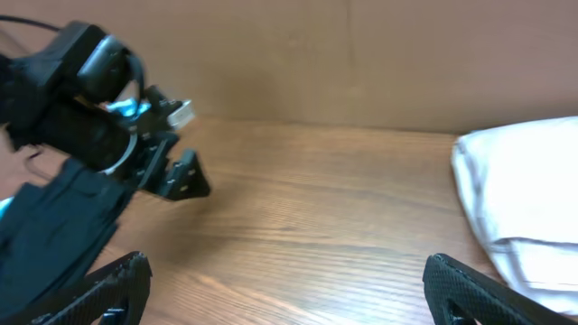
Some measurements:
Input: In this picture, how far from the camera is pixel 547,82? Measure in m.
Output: 0.433 m.
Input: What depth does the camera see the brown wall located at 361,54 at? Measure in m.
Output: 0.478 m.
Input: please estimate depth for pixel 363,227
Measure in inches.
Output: 19.8 in.
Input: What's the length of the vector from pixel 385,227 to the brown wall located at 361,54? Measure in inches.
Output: 11.4 in.
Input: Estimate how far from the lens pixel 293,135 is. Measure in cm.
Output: 66.7 cm.
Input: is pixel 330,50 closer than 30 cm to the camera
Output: No.
